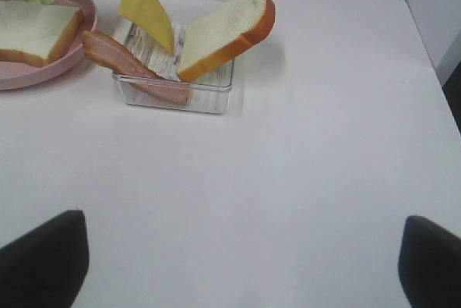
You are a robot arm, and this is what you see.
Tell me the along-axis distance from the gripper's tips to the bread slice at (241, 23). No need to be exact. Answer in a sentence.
The forward offset of the bread slice at (241, 23) from the gripper's fingertips along the gripper's axis is 36 cm.

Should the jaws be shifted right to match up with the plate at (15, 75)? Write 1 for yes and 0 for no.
0

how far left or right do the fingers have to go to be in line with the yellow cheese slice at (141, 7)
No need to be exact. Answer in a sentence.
The lateral shift required before the jaws line up with the yellow cheese slice at (141, 7) is 12 cm to the left.

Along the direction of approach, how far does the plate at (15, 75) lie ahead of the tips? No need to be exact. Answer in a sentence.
In the pointing direction, the distance still to close between the jaws and the plate at (15, 75) is 36 cm.

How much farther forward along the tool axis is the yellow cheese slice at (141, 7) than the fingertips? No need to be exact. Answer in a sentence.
Looking down the gripper's axis, the fingertips are behind the yellow cheese slice at (141, 7) by 42 cm.

